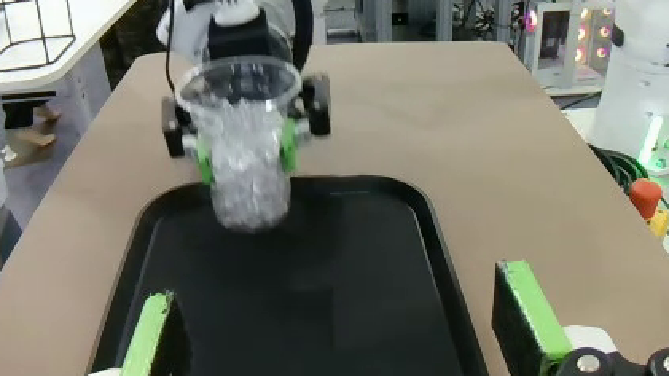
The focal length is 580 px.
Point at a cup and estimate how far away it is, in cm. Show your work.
Position in the image: (236, 99)
Endpoints: (238, 58), (238, 230)
Apparent size = 230 - 58 = 172 px
Actual size ≈ 13.0 cm
Distance from the camera = focal length × actual size / apparent size = 580 × 13.0 / 172 = 43.8 cm
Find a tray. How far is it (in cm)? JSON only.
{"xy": [338, 365], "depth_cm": 36.9}
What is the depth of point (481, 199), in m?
0.533
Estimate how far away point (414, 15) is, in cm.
307.3
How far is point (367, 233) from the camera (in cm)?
49.6
